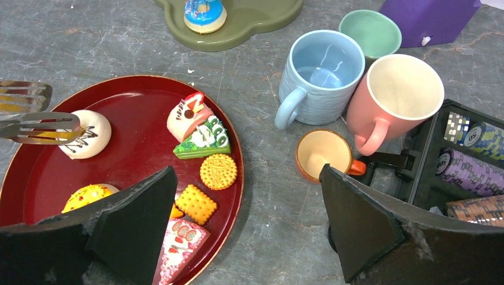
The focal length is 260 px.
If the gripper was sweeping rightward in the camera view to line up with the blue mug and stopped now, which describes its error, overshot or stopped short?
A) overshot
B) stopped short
B
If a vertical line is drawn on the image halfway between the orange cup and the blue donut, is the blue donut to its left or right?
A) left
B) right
A
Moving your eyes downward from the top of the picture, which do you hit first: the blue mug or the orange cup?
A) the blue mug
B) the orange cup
A
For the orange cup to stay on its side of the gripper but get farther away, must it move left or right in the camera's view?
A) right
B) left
A
